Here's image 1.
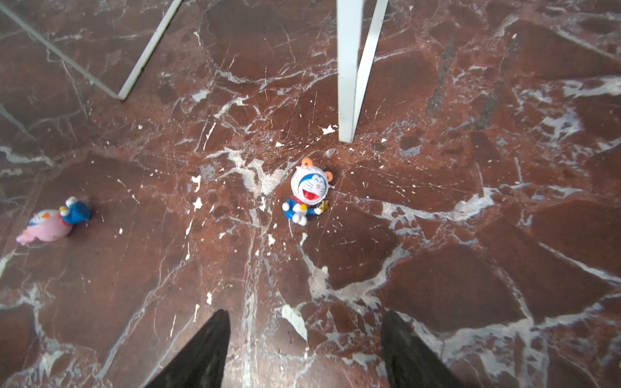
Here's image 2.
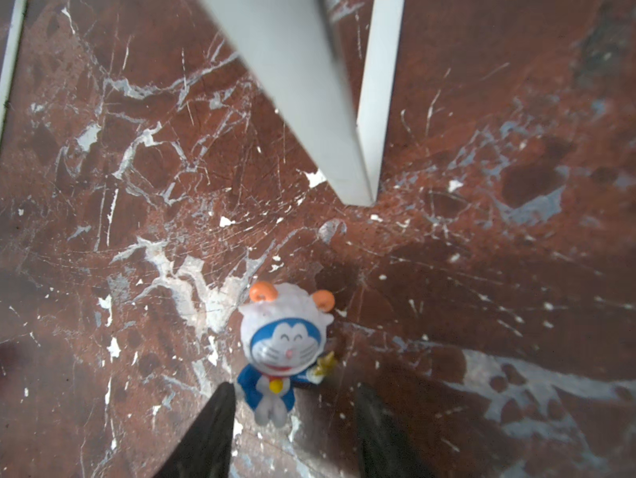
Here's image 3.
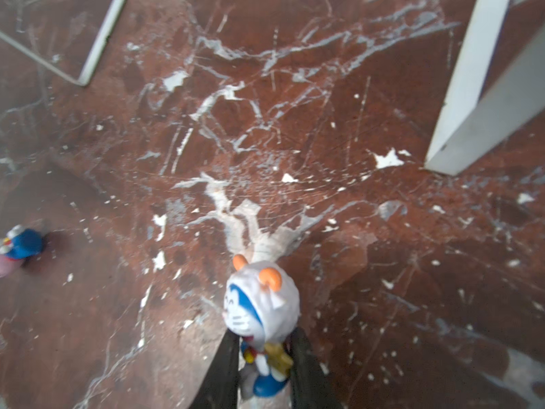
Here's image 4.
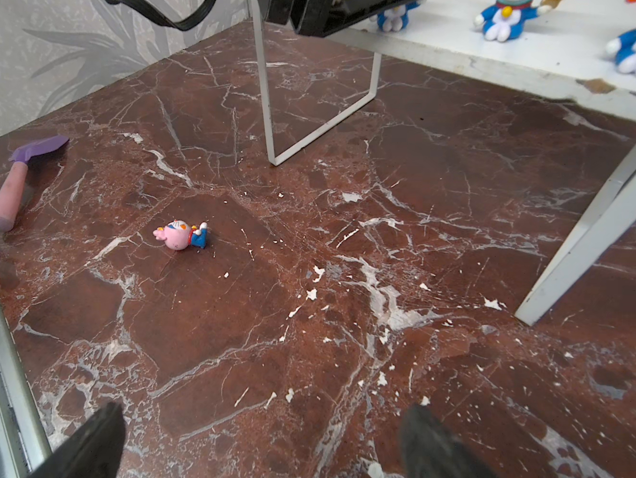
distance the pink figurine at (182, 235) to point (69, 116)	42cm.
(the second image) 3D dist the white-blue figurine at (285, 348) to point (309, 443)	5cm.
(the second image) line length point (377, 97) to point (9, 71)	28cm.
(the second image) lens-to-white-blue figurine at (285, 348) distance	9cm.
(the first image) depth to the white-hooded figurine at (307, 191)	17cm.
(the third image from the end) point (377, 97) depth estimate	11cm.
